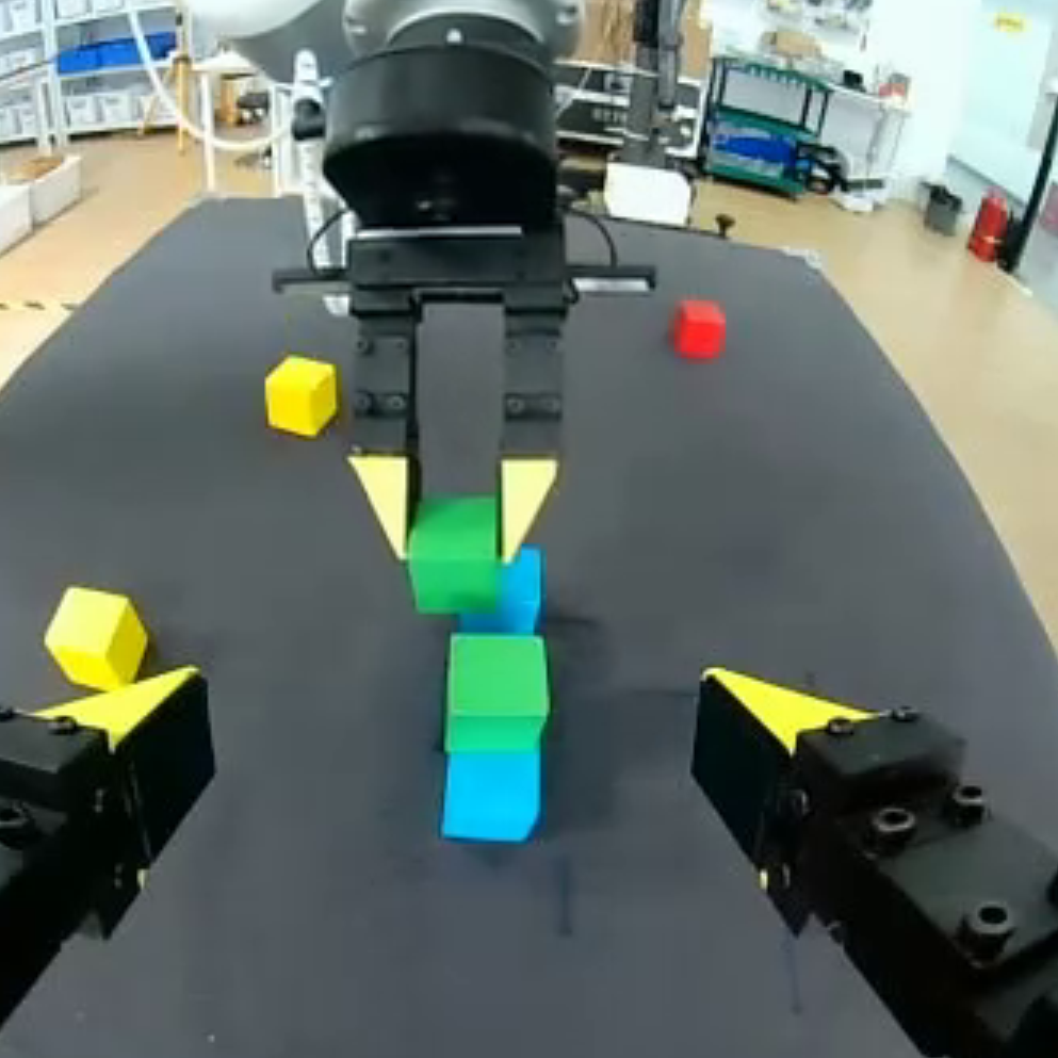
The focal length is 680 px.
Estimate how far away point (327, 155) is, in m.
0.167
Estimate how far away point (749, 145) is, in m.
3.525
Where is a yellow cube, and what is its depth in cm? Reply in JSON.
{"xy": [97, 634], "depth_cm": 22.4}
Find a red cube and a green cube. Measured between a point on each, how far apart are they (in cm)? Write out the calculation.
Red cube: pixel (701, 324), depth ≈ 46.0 cm
Green cube: pixel (497, 672), depth ≈ 20.0 cm
Difference in the image plane ≈ 21.9 cm
Depth difference = 46.0 - 20.0 = 26.0 cm
Distance = sqrt(difference in the image plane^2 + depth difference^2) = sqrt(21.9^2 + 26.0^2) = 34.0 cm
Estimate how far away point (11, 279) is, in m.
2.161
